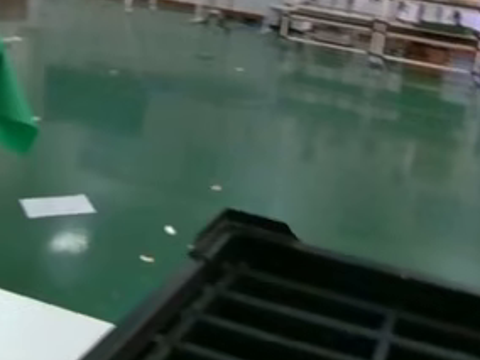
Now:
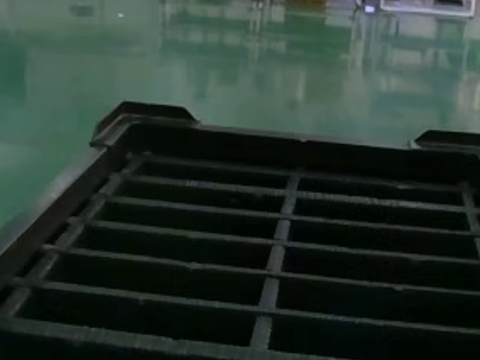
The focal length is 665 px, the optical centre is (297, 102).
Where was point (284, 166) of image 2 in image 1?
[382, 301]
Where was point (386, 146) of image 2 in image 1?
out of view
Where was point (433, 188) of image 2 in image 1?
out of view
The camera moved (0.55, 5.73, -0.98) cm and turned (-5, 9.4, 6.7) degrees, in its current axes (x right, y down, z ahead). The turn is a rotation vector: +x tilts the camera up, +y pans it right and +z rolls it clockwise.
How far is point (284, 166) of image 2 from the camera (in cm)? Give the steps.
In image 1: (382, 301)
Lens distortion: small
With the camera's turn undone = (382, 301) rotated by (5, -9.4, -6.7) degrees = (291, 233)
Disparity in y = 233 - 166 = 67 px
Pixels from centre = 233 - 102 = 131 px
Depth = (focal length · move down - pixels from centre · move ahead) / disparity = (665 · 5.73 - 131 · (-0.98)) / 67 = (3810.45 - (-128.38)) / 67 = 3938.83 / 67 = 58.8 cm
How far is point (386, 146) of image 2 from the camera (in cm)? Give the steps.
In image 1: out of view, so can't triangulate
Estimated depth ≈ 57.0 cm
